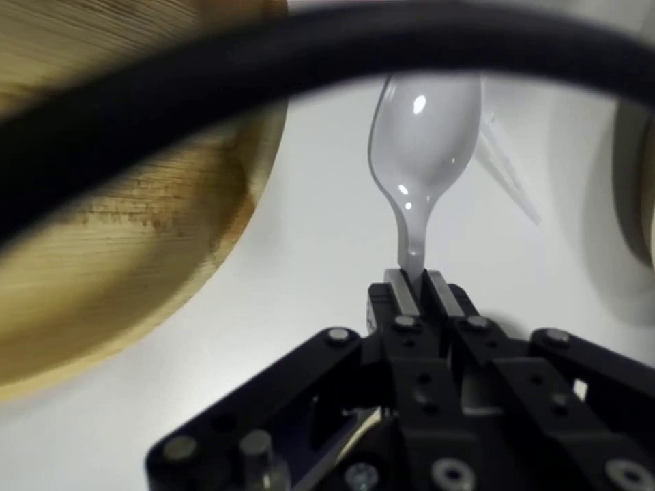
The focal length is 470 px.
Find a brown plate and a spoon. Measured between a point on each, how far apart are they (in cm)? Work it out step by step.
Brown plate: pixel (72, 292), depth ≈ 19.1 cm
Spoon: pixel (427, 113), depth ≈ 16.3 cm
Offset in the image plane ≈ 15.3 cm
Depth offset = 19.1 − 16.3 = 2.8 cm
Straight-line distance = √(offset in the image plane² + depth offset²) = √(15.3² + 2.8²) = 15.6 cm
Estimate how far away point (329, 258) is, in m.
0.251
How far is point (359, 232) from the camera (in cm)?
25.6
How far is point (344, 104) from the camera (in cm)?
23.6
